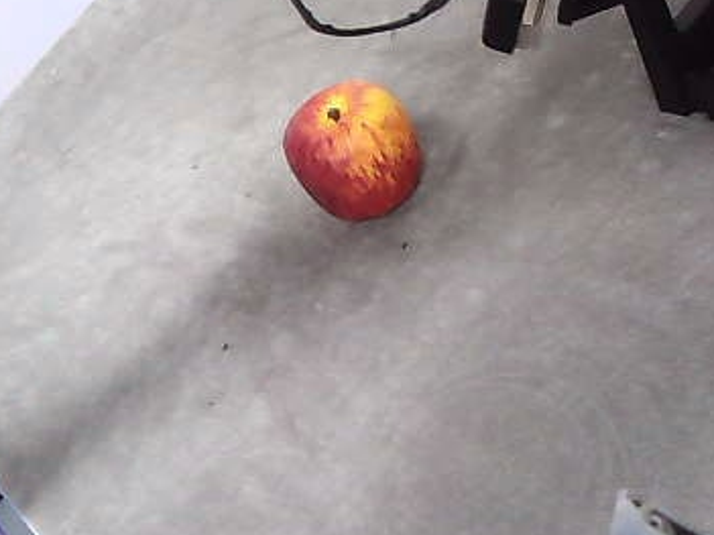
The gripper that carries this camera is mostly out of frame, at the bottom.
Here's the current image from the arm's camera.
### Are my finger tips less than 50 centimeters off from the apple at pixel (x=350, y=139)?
Yep.

